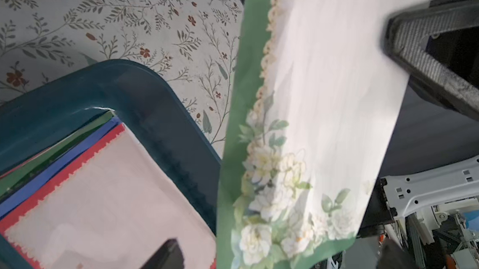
Tell me the sideways distance I'd have to cover to line up with the green-bordered sheet @ x=333, y=36. (in centimeters) Number only. Use signs: + is left.
-2.3
Moving forward 3 cm along where it's aimed, does the hand stay short of the green-bordered sheet @ x=333, y=36?
yes
How far is the green-bordered sheet @ x=333, y=36 displaced vertically from the end effector's aim, in the end effector frame? (in centimeters) Number only. Use signs: + is down.
-5.4
